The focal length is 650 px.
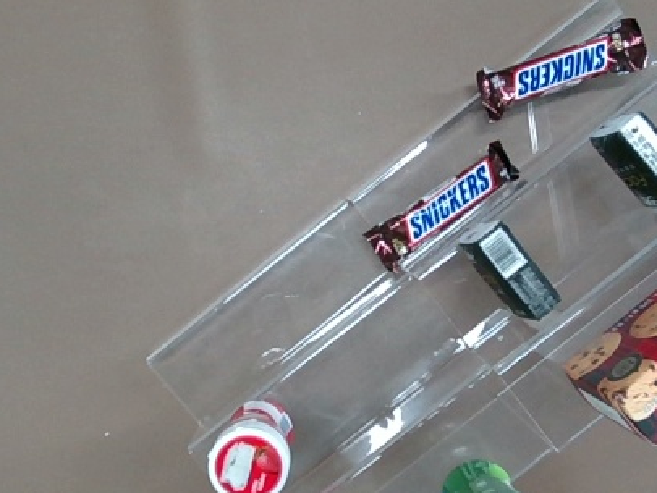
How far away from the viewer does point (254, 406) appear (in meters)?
0.472

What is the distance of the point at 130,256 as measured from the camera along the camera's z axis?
0.585 m

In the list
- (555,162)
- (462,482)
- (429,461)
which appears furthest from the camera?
(555,162)

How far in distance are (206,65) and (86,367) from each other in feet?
0.962

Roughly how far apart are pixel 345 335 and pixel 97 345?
22.5cm

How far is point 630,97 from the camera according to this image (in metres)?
0.564

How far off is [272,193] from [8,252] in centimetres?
24.1

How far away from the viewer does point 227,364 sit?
1.912 feet

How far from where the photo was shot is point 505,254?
440 millimetres

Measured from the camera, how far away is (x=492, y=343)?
570 mm

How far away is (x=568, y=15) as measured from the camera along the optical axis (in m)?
0.587

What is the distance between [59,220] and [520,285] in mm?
403

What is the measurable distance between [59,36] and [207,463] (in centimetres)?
39.0

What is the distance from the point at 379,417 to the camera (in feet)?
1.907

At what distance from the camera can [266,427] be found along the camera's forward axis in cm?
42.2

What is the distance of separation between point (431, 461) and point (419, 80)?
13.05 inches

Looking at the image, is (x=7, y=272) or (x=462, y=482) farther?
(x=7, y=272)

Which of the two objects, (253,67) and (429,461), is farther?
(253,67)

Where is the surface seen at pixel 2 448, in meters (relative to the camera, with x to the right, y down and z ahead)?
(-0.298, 0.185, 0.585)

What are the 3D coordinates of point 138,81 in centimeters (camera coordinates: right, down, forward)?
(-16.8, -14.5, 58.6)

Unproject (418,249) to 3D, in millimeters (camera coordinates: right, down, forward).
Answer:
(74, 3, 528)

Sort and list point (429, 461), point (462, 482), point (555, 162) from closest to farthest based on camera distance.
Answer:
point (462, 482)
point (429, 461)
point (555, 162)

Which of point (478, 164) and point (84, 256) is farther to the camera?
point (84, 256)
